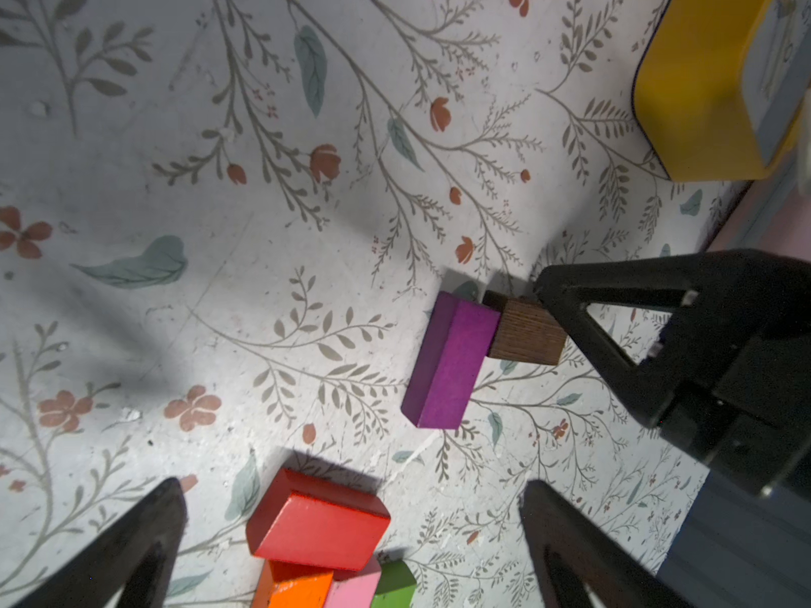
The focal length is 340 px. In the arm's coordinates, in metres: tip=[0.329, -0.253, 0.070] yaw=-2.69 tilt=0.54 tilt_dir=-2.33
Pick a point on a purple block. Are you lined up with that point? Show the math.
Purple block: pixel (449, 363)
Going straight down, the gripper lands at: (293, 403)
Gap right in the image ≈ 0.067 m
Gap up in the image ≈ 0.008 m
Image right, in the arm's axes = (cos(yaw), sin(yaw)) = (cos(-2.69), sin(-2.69)) = (-0.900, -0.436)
Image up, in the arm's axes = (-sin(yaw), cos(yaw)) = (0.436, -0.900)
Move = gap right × image right + gap up × image up = 0.067 × (-0.900, -0.436) + 0.008 × (0.436, -0.900) = (-0.057, -0.036) m
New position = tip + move = (0.329, -0.253) + (-0.057, -0.036) = (0.272, -0.289) m
Length of the move = √((-0.057)² + (-0.036)²) = 0.067 m
Lined up (within 0.02 m)? 0.067 ≥ 0.02, so no
